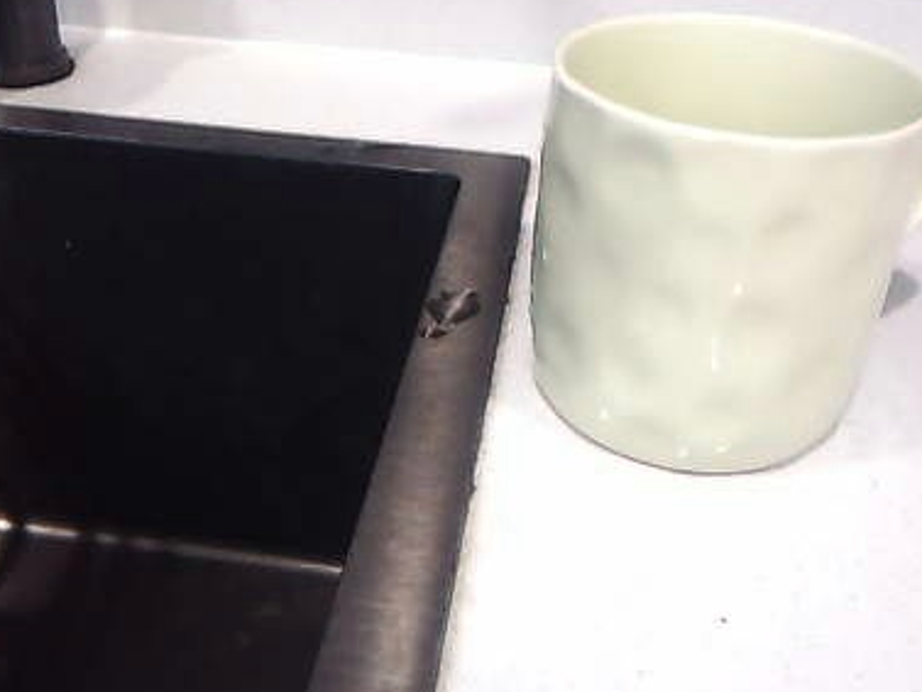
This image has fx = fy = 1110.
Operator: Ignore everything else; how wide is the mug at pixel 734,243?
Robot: 8.4 cm.
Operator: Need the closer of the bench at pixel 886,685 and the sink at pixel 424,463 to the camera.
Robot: The bench.
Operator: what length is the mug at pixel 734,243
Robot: 12.2 cm.
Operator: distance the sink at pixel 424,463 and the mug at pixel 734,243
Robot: 9.2 cm.
